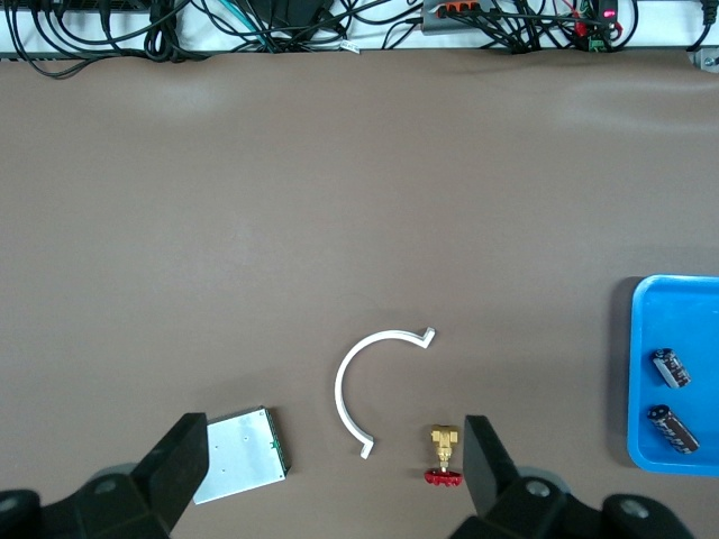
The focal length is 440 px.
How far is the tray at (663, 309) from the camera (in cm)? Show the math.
True span ≈ 26.0 cm
Opposite edges: (672, 275), (672, 473)
Apparent span = 473 - 275 = 198 px
Distance = focal length * true span / apparent span = 440 * 26.0 / 198 = 57.8 cm
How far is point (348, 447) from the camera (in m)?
0.612
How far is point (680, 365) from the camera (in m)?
0.574
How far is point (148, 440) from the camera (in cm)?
62.2
